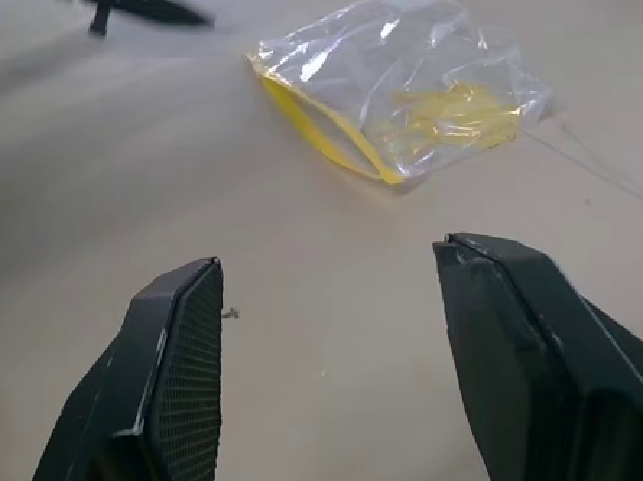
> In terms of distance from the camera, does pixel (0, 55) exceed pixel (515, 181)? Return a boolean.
True
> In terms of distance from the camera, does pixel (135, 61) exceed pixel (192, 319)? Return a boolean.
True
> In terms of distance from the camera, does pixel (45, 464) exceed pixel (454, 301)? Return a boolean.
False
